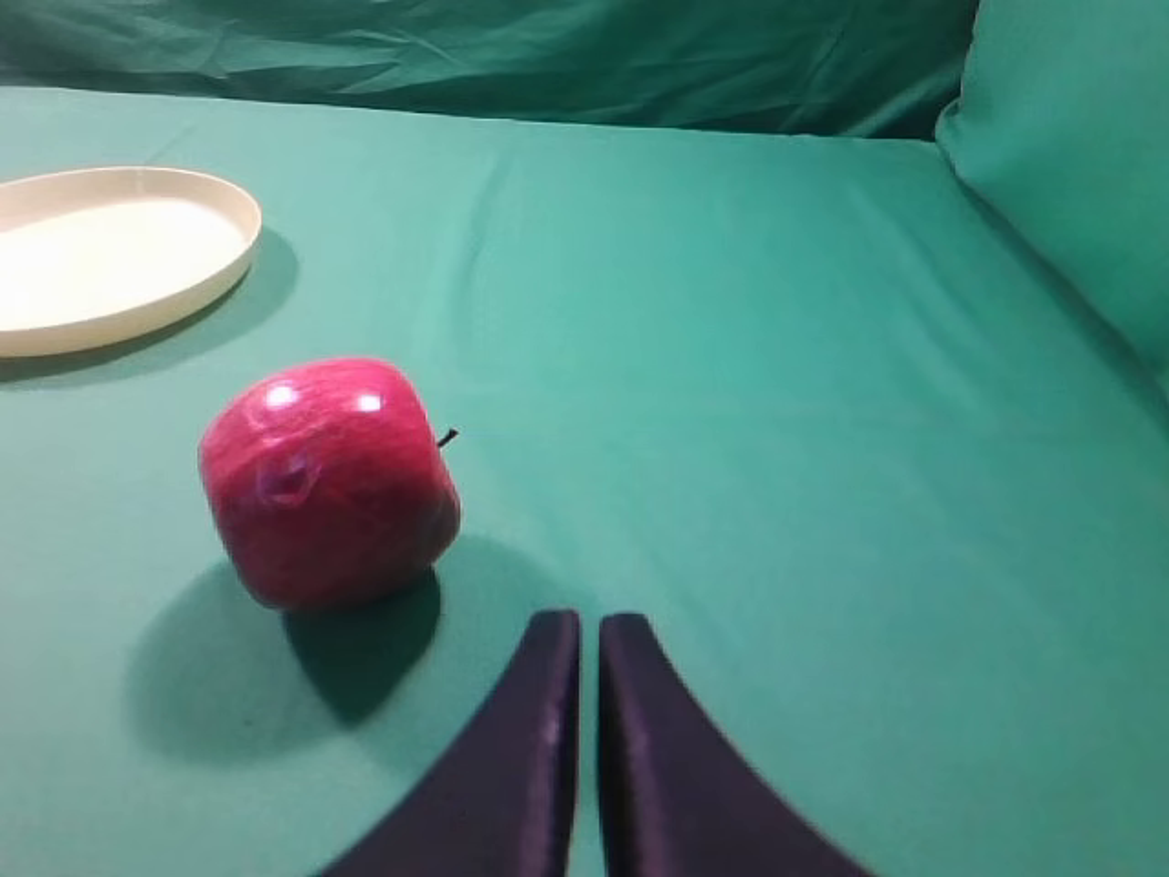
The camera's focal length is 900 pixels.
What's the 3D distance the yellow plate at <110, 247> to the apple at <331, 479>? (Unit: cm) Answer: Roughly 31.4 cm.
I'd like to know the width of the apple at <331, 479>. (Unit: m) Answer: That'd be about 0.066 m.
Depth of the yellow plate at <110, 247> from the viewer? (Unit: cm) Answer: The yellow plate at <110, 247> sits about 48.3 cm away.
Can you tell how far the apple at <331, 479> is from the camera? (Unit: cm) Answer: Approximately 25.1 cm.
